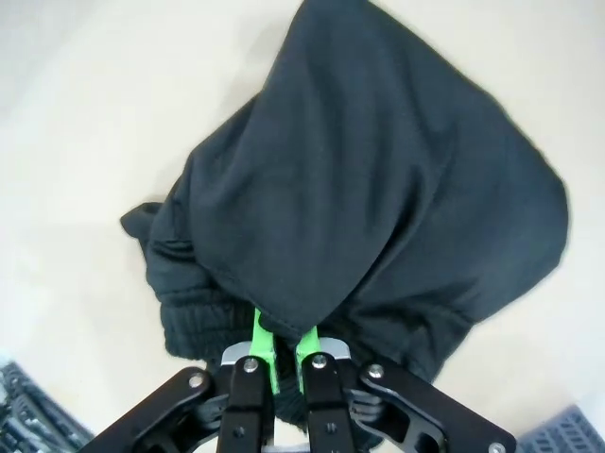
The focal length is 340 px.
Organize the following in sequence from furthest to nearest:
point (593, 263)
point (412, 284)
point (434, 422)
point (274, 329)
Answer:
point (593, 263)
point (412, 284)
point (274, 329)
point (434, 422)

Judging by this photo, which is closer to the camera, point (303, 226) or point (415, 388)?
point (415, 388)

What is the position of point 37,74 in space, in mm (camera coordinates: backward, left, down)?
(-150, 162, -97)

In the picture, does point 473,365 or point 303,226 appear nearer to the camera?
point 303,226

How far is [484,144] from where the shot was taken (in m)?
0.136

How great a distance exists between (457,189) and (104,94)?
7.33 inches

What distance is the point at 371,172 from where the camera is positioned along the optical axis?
12.7cm

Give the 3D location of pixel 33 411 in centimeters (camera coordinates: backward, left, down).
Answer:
(-41.5, 47.9, 32.3)

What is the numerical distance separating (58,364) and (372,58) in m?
0.328

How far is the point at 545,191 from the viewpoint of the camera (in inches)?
5.58

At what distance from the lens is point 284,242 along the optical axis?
0.125 meters

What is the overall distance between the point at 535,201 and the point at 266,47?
152 mm

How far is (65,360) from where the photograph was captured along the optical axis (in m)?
0.232

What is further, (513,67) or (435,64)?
(513,67)

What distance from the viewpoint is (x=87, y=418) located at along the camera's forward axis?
0.262 metres

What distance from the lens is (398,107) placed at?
12.5 cm

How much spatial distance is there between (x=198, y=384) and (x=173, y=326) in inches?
1.98

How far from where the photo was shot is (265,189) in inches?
4.93

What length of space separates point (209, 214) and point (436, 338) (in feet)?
0.405

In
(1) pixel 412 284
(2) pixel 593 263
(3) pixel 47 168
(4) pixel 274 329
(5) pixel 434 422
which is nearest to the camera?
(5) pixel 434 422

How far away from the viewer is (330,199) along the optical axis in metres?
0.125

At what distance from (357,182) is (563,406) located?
0.363 m

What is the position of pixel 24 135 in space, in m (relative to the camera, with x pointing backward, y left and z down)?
(-0.164, 0.179, -0.062)
